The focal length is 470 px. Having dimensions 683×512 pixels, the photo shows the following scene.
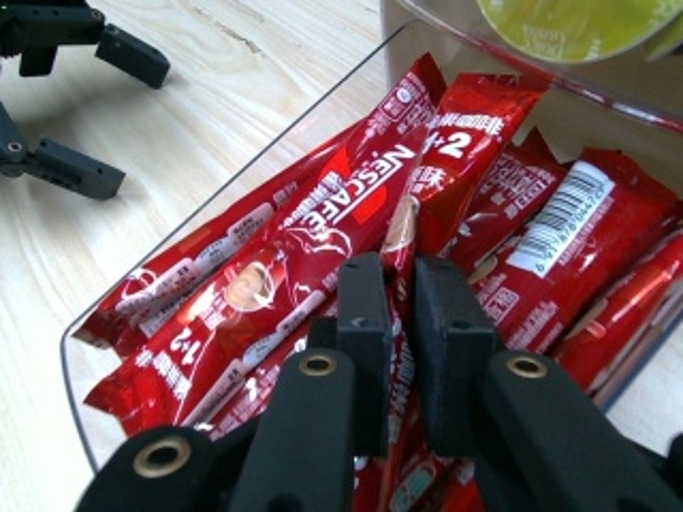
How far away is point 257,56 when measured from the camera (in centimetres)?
31.8

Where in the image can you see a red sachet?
(400,227)

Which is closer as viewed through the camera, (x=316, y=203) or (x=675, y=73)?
(x=675, y=73)

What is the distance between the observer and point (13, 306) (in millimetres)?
226

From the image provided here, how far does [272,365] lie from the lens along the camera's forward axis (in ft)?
0.425

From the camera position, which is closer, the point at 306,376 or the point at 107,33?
the point at 306,376

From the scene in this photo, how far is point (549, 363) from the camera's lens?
0.221 ft

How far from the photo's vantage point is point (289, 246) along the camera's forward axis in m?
0.135

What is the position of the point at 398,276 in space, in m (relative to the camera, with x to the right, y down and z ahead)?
(0.011, 0.004, 0.093)

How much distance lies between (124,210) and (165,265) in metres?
0.136

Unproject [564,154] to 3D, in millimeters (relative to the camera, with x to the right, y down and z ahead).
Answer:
(66, -30, 135)

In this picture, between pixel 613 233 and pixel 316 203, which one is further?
pixel 316 203

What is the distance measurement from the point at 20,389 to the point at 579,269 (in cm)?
22.2

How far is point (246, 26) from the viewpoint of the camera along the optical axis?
34.1cm

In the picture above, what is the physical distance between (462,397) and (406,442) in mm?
20

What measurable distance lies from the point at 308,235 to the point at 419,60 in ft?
0.240

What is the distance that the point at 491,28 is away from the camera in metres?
0.115

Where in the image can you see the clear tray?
(97, 370)

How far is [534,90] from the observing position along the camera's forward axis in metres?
0.097
